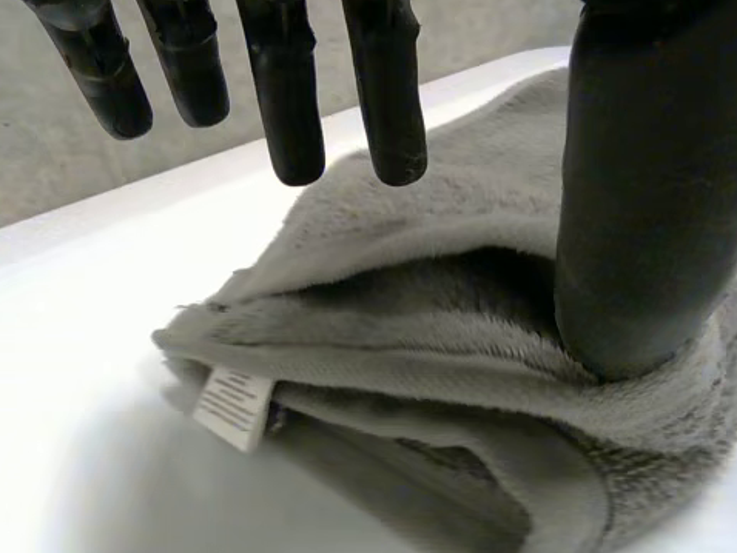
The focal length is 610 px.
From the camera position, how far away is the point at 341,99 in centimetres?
77.6

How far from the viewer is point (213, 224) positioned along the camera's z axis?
17.55 inches

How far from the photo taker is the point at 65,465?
0.791 feet

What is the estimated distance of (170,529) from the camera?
20.8cm

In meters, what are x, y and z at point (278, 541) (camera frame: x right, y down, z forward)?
(-0.030, 0.088, 0.198)

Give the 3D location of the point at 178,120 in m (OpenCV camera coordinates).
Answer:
(-0.206, -0.168, 0.662)

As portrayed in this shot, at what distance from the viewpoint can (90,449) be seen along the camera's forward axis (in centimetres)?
24.8

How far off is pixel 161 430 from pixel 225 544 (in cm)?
7.0

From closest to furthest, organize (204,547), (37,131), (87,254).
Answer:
(204,547)
(87,254)
(37,131)

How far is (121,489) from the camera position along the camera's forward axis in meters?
0.227

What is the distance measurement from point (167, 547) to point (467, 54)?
82.5cm

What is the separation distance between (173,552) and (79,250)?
0.309 m

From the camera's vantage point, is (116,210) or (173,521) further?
(116,210)

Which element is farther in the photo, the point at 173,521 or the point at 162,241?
the point at 162,241

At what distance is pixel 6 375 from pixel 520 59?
0.808 meters

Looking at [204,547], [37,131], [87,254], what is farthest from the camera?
[37,131]

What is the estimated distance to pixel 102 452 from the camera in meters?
0.246

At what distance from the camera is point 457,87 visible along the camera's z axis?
2.602ft

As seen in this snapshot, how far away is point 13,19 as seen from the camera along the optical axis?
0.557 metres

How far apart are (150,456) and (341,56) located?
2.060ft

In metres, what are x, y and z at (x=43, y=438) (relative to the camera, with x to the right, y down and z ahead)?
(-0.138, 0.069, 0.257)

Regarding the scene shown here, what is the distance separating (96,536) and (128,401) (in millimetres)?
74

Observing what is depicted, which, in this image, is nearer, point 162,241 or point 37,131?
point 162,241
